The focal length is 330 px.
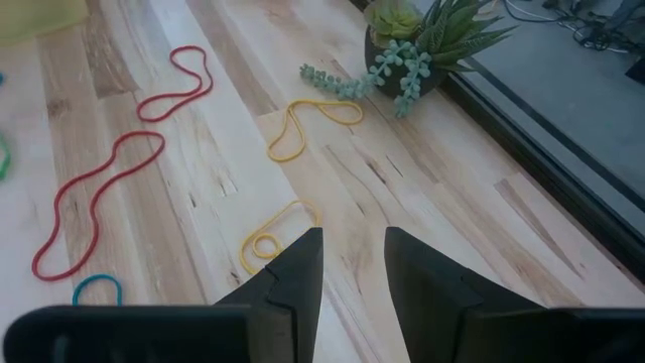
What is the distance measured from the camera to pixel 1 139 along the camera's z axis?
11.34 inches

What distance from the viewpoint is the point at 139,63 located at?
0.366 metres

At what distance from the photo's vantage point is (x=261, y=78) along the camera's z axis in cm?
37.3

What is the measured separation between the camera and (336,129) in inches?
13.39

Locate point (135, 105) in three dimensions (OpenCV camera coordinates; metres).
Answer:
(-0.191, -0.079, 0.329)

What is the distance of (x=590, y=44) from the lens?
2.194 m

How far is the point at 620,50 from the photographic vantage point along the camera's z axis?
2.180m

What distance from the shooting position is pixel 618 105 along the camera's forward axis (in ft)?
6.017

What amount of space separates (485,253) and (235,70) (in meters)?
0.321

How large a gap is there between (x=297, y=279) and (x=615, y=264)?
34.1 cm

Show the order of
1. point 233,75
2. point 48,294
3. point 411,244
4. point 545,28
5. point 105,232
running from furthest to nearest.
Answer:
1. point 545,28
2. point 233,75
3. point 105,232
4. point 48,294
5. point 411,244

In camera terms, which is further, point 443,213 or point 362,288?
point 443,213

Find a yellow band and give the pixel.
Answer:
(269, 238)

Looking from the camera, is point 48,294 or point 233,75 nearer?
point 48,294

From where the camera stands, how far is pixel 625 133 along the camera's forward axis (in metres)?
1.701

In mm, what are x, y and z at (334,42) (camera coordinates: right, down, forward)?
(13, -184, 427)

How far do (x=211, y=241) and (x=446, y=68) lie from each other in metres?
0.266

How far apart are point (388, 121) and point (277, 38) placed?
0.187 meters
